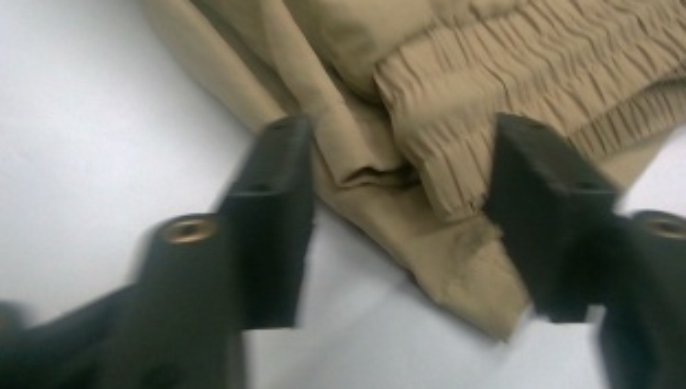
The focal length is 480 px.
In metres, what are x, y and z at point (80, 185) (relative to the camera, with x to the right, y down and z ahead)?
(-0.080, -0.003, 0.152)

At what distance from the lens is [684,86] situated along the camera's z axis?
0.581ft

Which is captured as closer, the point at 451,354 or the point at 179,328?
the point at 179,328

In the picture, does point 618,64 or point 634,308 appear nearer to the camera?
point 634,308

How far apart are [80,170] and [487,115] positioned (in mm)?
126

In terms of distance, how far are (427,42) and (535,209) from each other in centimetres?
8.2

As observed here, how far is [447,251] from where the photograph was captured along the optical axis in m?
0.135

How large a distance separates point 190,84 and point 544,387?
0.502 feet

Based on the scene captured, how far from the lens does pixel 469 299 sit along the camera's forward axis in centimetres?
13.4

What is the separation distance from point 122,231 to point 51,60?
3.06 inches

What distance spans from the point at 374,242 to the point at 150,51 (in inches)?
4.43

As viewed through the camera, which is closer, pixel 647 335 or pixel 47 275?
pixel 647 335

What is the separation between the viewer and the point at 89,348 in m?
0.066

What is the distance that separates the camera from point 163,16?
0.165 metres

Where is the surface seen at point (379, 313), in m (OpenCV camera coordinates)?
(0.011, 0.034, 0.138)

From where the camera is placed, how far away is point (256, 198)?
0.257 ft

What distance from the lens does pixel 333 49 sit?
14.1cm

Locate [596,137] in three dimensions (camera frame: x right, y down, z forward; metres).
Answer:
(0.091, -0.020, 0.164)

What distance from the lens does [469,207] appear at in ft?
0.425

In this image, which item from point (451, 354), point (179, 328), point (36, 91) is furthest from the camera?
point (36, 91)

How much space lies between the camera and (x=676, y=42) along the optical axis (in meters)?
0.168

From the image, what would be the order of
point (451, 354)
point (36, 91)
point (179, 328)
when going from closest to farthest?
point (179, 328)
point (451, 354)
point (36, 91)

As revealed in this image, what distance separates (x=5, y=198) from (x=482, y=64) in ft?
0.493
